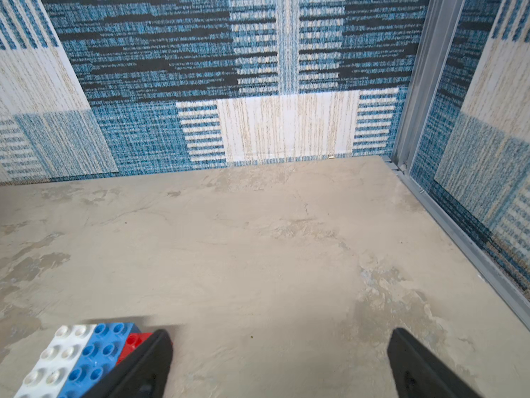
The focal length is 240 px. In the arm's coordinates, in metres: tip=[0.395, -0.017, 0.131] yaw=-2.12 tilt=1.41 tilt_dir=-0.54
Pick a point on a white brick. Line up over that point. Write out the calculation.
White brick: pixel (50, 370)
Spot straight below the gripper: below the image
Gap right in the image ≈ -0.185 m
Gap up in the image ≈ 0.034 m
Image right, in the arm's axes = (cos(yaw), sin(yaw)) = (cos(-2.12), sin(-2.12)) = (-0.522, -0.853)
Image up, in the arm's axes = (-sin(yaw), cos(yaw)) = (0.853, -0.522)
Move = gap right × image right + gap up × image up = -0.185 × (-0.522, -0.853) + 0.034 × (0.853, -0.522) = (0.126, 0.140) m
Target = tip + move = (0.395, -0.017) + (0.126, 0.140) = (0.521, 0.123) m
Length of the move = √(0.126² + 0.140²) = 0.188 m
Already lined up (within 0.02 m)? 0.188 ≥ 0.02, so no
